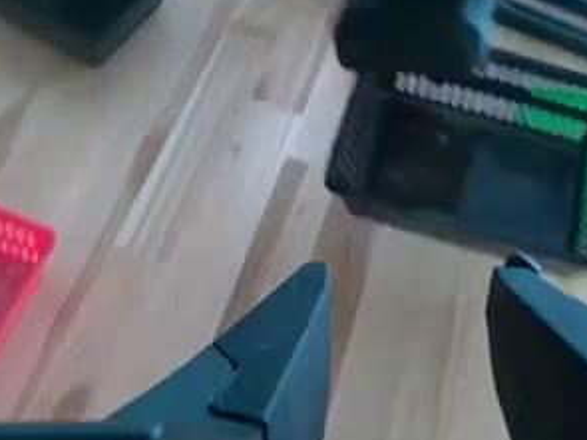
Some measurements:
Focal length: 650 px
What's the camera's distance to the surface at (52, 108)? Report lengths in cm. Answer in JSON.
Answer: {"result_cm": 49.5}
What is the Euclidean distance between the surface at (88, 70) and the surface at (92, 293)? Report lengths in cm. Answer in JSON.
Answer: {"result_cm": 18.0}
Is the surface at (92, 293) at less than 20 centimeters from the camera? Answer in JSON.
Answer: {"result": false}
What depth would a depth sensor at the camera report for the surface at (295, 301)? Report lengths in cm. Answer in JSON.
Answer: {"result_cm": 8.8}
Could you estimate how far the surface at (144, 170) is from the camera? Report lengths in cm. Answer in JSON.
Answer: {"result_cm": 48.7}
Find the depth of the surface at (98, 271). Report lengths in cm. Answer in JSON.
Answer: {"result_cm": 45.2}
